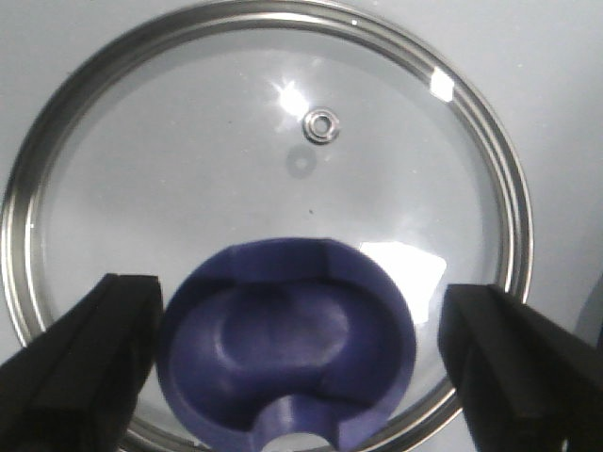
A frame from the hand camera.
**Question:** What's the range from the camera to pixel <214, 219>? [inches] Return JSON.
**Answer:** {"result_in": 6.4}

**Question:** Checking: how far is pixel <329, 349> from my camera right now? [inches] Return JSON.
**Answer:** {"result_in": 4.8}

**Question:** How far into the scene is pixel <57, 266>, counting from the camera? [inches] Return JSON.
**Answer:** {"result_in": 6.3}

